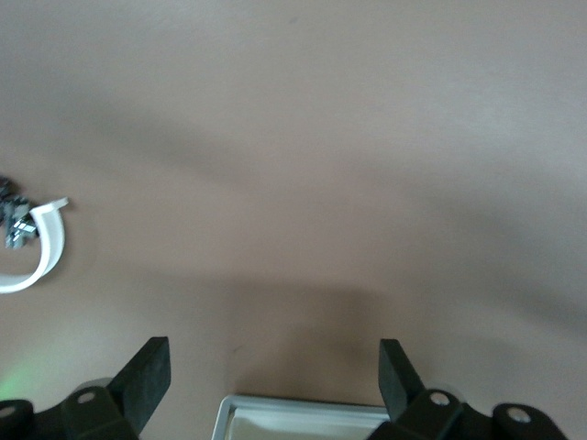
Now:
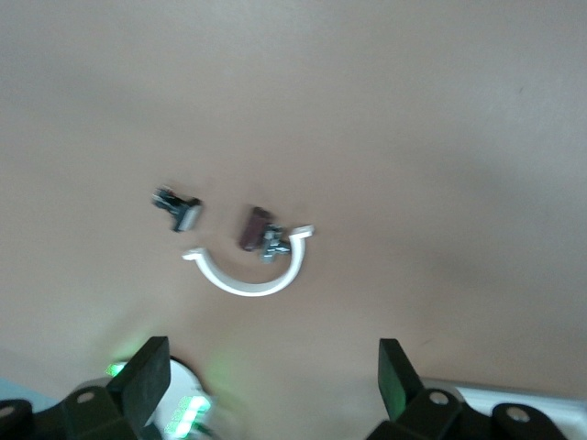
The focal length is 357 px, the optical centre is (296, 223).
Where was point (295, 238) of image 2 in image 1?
[37, 213]
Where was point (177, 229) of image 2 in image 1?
out of view
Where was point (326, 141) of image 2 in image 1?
[62, 83]
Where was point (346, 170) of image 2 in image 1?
[96, 125]
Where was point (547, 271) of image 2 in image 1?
[359, 260]
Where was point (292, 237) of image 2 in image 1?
[33, 211]
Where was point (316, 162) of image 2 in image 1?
[56, 112]
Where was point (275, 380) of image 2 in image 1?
hidden
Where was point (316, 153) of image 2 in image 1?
[54, 100]
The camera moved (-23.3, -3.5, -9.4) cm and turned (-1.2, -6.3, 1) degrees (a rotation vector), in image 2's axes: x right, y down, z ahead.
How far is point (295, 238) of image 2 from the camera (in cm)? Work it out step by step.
Same point in image 1: (37, 213)
Lens distortion: small
Corrected for the turn = (37, 213) rotated by (1.2, 6.3, -1) degrees = (92, 210)
Disparity in x = 92 - 295 = -203 px
Pixels from centre = 92 - 296 = -204 px
Depth = (focal length * move right - pixels from centre * move ahead) / disparity = (357 * (-23.3) - (-204) * (-9.4)) / (-203) = (-8318.1 - 1917.6) / (-203) = -10235.7 / (-203) = 50.4 cm
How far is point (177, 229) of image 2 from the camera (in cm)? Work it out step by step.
Same point in image 1: out of view, so can't triangulate
Depth ≈ 51.2 cm
